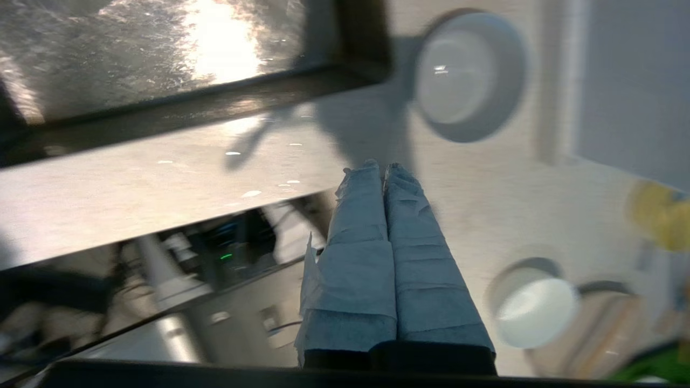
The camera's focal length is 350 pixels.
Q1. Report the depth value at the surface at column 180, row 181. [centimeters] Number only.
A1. 35.9

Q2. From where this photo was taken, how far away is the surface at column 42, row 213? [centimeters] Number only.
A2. 34.1

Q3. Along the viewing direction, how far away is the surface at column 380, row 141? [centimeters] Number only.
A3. 39.0

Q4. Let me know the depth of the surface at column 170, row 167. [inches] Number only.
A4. 13.9

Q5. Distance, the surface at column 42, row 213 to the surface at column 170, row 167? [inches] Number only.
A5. 5.2

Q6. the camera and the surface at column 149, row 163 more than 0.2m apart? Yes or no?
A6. Yes

